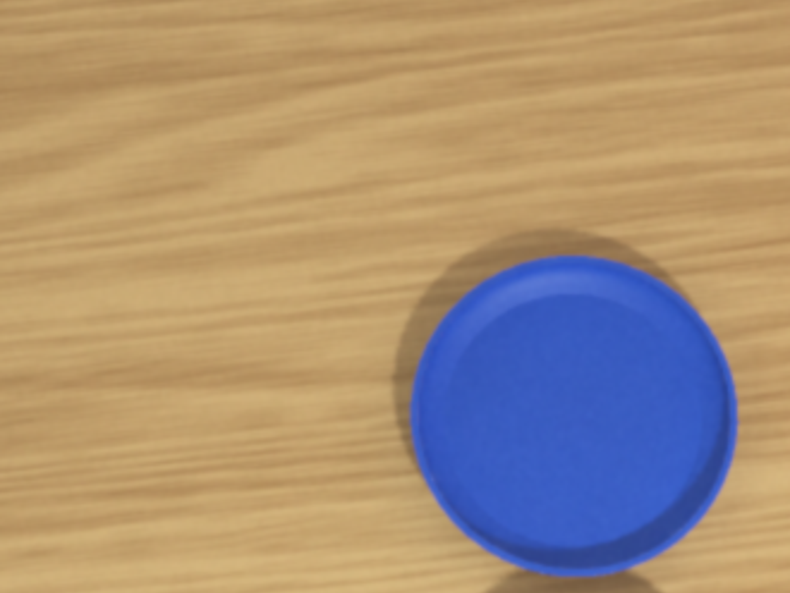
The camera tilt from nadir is 16 deg.
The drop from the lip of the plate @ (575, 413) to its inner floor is 1.1 centimetres.
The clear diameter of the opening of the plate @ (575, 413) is 12.9 centimetres.
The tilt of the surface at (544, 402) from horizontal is 0 deg.
